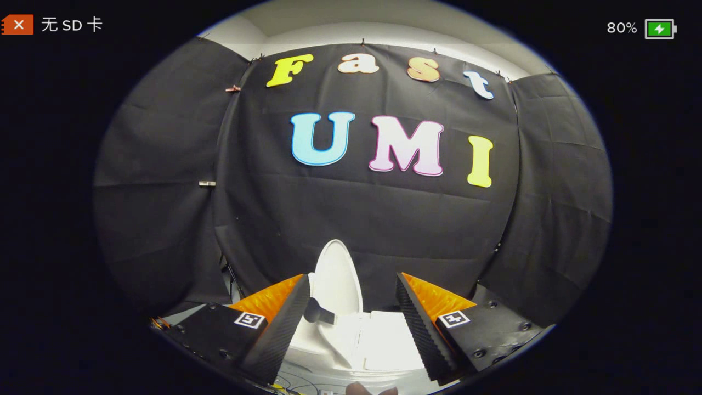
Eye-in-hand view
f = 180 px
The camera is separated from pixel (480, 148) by 78.6 centimetres.
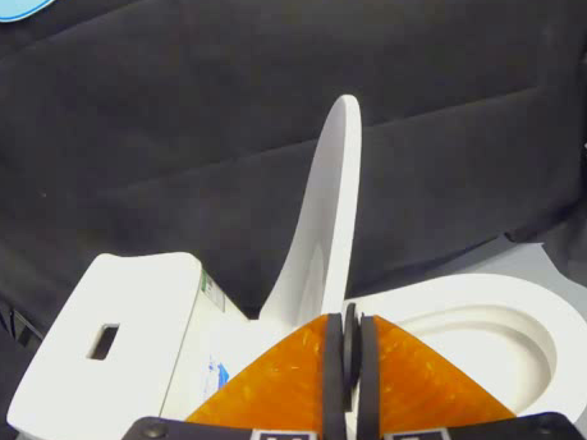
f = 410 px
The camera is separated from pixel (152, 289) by 58.1 centimetres.
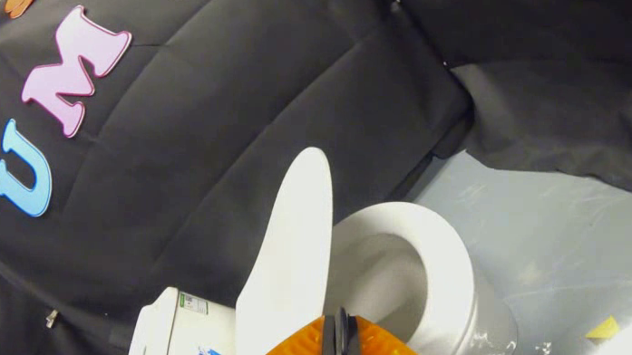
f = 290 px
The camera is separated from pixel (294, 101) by 82.4 centimetres.
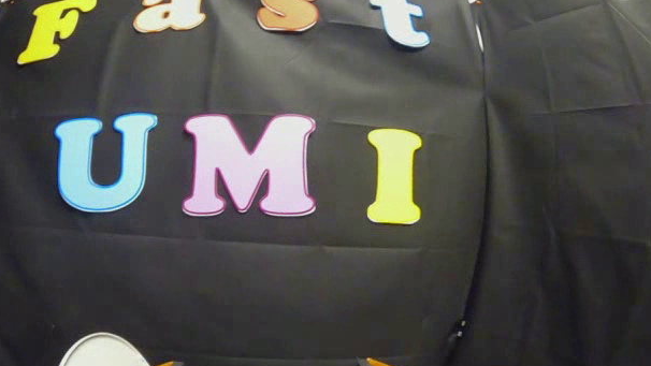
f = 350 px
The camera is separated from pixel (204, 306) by 90.3 centimetres.
